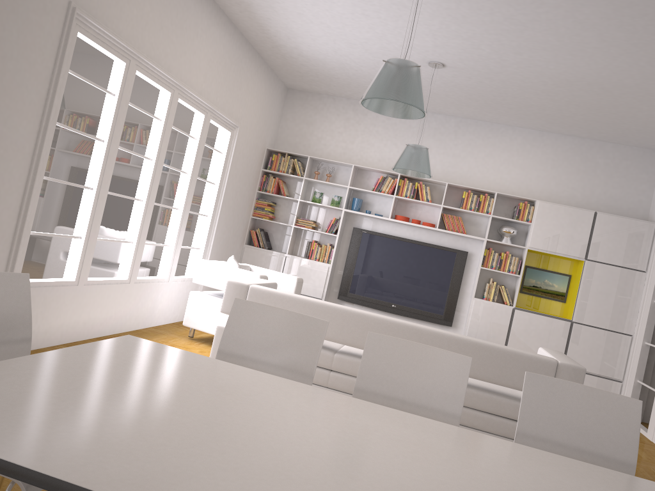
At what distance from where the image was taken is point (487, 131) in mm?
8120

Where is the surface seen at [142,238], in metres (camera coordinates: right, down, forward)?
(-1.80, 0.05, 5.53)

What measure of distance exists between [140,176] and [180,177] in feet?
2.61

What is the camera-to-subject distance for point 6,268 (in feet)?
12.7

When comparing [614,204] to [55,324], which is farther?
[614,204]

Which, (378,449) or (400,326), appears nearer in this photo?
(378,449)

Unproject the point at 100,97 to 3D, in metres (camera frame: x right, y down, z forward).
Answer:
(-1.81, -1.09, 4.53)

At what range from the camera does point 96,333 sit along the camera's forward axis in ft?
16.7

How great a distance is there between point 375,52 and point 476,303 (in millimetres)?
3542

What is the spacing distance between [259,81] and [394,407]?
5.91 metres

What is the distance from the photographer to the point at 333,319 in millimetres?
4136

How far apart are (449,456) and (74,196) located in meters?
3.76

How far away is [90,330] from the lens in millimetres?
5005

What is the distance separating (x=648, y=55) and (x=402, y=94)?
2.79 meters

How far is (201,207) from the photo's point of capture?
679 centimetres

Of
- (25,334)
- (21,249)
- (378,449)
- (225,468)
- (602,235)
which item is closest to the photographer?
(225,468)

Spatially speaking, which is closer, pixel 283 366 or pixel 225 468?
pixel 225 468

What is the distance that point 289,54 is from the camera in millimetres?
7112

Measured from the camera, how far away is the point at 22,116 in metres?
3.73

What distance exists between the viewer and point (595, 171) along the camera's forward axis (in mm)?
7804

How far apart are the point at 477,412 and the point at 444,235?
4.36 meters

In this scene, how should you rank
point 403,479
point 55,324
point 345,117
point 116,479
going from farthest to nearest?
point 345,117 → point 55,324 → point 403,479 → point 116,479

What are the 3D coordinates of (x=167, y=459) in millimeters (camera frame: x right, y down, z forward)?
(-358, 507, 1273)
